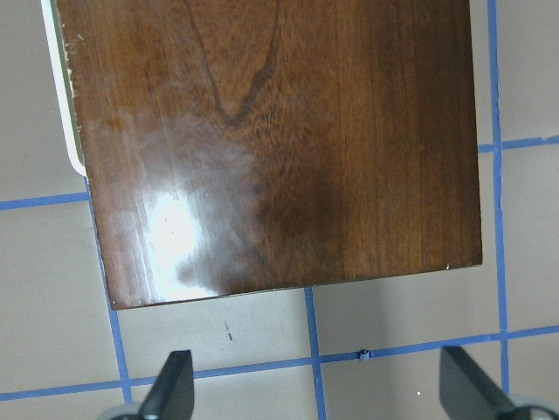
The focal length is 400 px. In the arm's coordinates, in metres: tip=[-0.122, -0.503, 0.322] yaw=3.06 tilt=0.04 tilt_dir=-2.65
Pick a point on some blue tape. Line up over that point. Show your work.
Blue tape: pixel (63, 199)
Spot straight below the gripper: (296, 280)
Error right in the picture ≈ -0.261 m
Error up in the picture ≈ 0.048 m
Picture right, in the arm's axes = (cos(yaw), sin(yaw)) = (cos(3.06), sin(3.06)) = (-0.997, 0.082)
Picture up, in the arm's axes = (-sin(yaw), cos(yaw)) = (-0.082, -0.997)
Move = error right × picture right + error up × picture up = -0.261 × (-0.997, 0.082) + 0.048 × (-0.082, -0.997) = (0.256, -0.069) m
New position = tip + move = (-0.122, -0.503) + (0.256, -0.069) = (0.134, -0.572) m
Distance to move = √(0.256² + (-0.069)²) = 0.265 m
Already lined up (within 0.02 m)? 0.265 ≥ 0.02, so no
